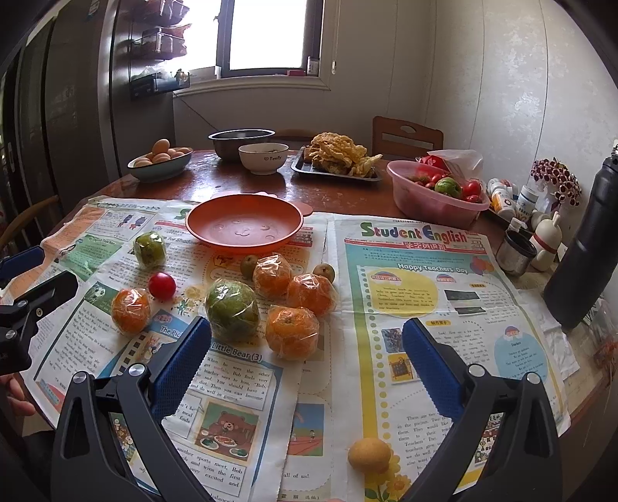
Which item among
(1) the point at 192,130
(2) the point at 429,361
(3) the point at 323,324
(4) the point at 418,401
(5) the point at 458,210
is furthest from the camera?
(1) the point at 192,130

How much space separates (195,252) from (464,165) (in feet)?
1.747

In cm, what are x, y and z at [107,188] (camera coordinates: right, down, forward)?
(-54.3, -18.0, 45.6)

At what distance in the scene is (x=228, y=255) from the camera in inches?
10.57

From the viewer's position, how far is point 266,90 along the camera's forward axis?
1.074 metres

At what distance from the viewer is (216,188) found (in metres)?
0.440

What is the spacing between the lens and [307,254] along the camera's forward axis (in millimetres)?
282

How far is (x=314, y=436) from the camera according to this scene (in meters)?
0.125

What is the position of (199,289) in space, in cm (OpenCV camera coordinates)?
(-10.9, 3.5, 22.3)

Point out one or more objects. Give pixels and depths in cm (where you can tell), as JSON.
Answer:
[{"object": "empty orange plate", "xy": [243, 228], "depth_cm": 31.4}, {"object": "red tomato", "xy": [161, 285], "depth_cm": 19.7}, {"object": "black flask", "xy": [587, 251]}, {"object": "white bowl", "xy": [264, 157], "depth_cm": 45.8}, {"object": "yellow fruit", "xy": [369, 454], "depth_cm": 10.0}]

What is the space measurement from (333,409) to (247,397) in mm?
62

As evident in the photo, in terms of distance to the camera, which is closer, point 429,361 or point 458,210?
point 429,361

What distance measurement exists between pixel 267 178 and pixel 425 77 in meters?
1.329

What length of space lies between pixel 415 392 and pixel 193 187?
50.0 cm

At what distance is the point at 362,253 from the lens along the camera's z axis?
292 mm

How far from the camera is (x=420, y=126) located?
3.405 feet

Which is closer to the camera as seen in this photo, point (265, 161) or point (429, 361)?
point (429, 361)

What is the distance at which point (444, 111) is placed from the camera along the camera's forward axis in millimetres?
957
